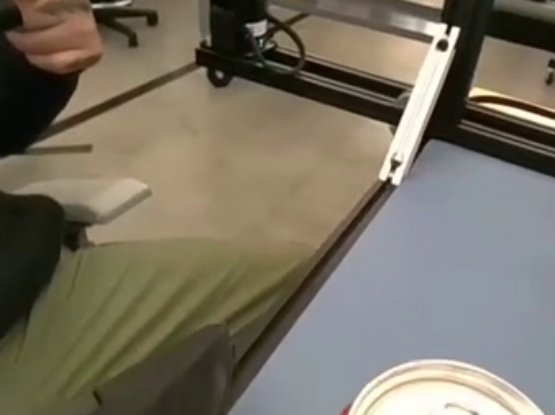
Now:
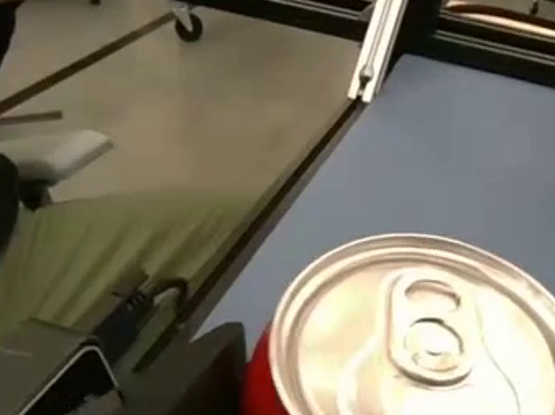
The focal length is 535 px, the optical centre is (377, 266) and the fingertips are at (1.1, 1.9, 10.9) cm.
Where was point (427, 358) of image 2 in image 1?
out of view
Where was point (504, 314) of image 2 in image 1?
out of view
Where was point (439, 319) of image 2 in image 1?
out of view
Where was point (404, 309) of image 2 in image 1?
out of view
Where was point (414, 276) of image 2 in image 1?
[450, 395]
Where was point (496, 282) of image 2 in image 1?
[512, 408]
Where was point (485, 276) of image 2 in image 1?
[504, 401]
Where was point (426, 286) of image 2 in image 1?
[458, 404]
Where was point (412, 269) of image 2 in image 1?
[450, 389]
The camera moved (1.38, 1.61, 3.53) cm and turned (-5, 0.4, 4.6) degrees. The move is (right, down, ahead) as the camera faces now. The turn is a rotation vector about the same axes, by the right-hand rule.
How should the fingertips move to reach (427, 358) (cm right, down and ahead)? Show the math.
In image 1: out of view, so can't triangulate
Depth by eye: about 8.4 cm
Right of the camera = (x - centre x) * depth / focal length = (427 - 377) * 8.4 / 535 = 0.8 cm
Down from the camera = (y - centre y) * depth / focal length = (358 - 266) * 8.4 / 535 = 1.4 cm
From the fingertips = (right, down, depth) - fingertips = (0.8, 1.4, 8.4) - (1.1, 1.9, 10.9) = (-0.3, -0.5, -2.5) cm
Between the fingers? maybe
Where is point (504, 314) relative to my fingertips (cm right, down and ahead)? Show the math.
In image 1: out of view, so can't triangulate
Depth by eye: about 9.2 cm
Right of the camera = (x - centre x) * depth / focal length = (504 - 377) * 9.2 / 535 = 2.2 cm
Down from the camera = (y - centre y) * depth / focal length = (314 - 266) * 9.2 / 535 = 0.8 cm
From the fingertips = (right, down, depth) - fingertips = (2.2, 0.8, 9.2) - (1.1, 1.9, 10.9) = (1.1, -1.1, -1.7) cm
Between the fingers? maybe
